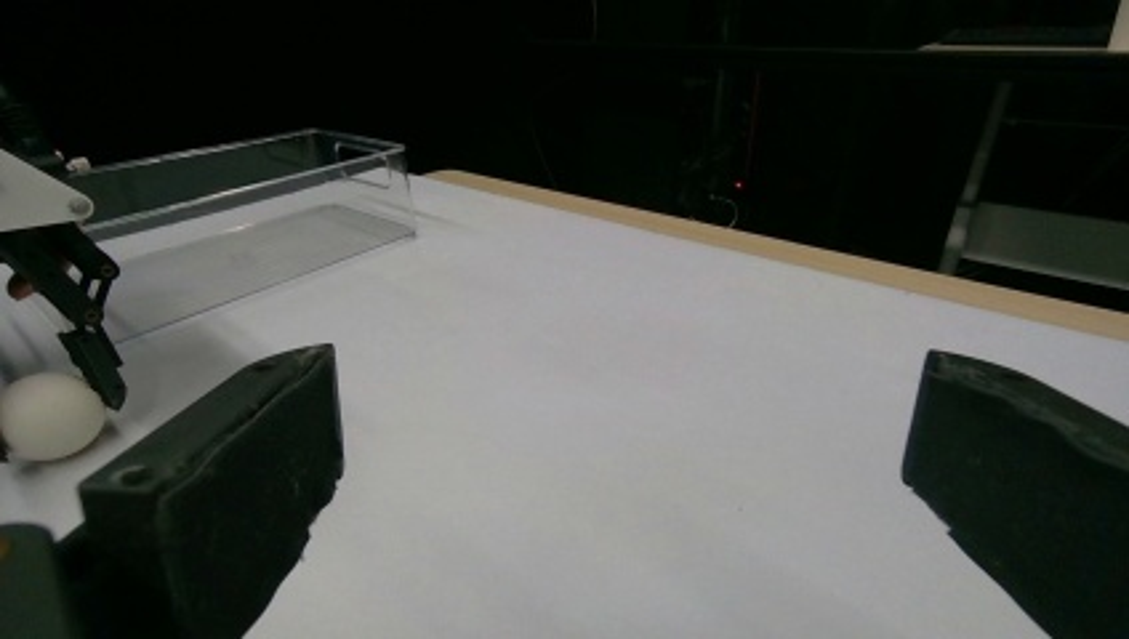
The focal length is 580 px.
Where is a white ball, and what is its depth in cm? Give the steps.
Position in the image: (51, 411)
Opposite edges: (53, 374), (53, 459)
Size in pixels = 459 − 374 = 85 px
Actual size ≈ 3.9 cm
Depth = focal length × actual size ÷ size in pixels = 580 × 3.9 ÷ 85 = 26.6 cm
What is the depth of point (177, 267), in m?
0.372
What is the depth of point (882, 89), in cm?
142.8
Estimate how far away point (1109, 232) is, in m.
1.326
